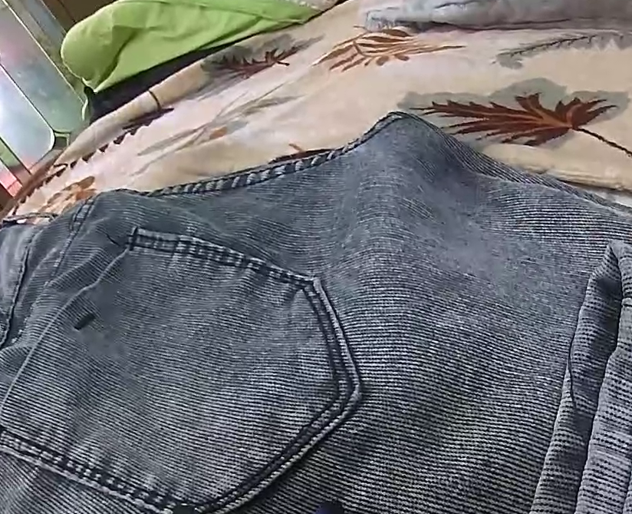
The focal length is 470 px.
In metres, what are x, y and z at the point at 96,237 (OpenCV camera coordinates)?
(-0.107, -0.014, 0.217)

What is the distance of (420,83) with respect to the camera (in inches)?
13.15

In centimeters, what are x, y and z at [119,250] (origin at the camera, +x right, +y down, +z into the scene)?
(-9.1, -0.7, 21.0)

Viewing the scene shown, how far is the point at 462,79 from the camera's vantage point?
12.61 inches

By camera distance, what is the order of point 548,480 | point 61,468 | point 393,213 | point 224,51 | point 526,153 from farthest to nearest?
1. point 224,51
2. point 526,153
3. point 393,213
4. point 61,468
5. point 548,480

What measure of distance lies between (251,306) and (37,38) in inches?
43.39

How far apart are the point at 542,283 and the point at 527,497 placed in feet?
0.23

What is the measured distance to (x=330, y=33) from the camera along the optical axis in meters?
0.54

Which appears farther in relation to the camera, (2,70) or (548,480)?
(2,70)

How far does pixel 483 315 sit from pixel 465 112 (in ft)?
0.60

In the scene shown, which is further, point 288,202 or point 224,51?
point 224,51

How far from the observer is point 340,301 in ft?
0.52

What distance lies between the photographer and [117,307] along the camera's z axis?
18.5cm

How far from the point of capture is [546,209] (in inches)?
6.41

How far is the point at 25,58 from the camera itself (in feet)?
2.90

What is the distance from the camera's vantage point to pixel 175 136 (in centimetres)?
45.1

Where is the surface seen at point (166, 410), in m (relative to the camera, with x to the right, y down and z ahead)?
(-0.048, 0.049, 0.141)

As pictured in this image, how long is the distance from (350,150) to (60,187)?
15.84 inches

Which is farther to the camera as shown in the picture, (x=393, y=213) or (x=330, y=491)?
(x=393, y=213)

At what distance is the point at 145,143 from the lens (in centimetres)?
47.8

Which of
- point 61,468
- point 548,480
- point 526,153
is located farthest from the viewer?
point 526,153

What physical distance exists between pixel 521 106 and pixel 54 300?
0.913ft

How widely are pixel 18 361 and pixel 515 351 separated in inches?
7.57
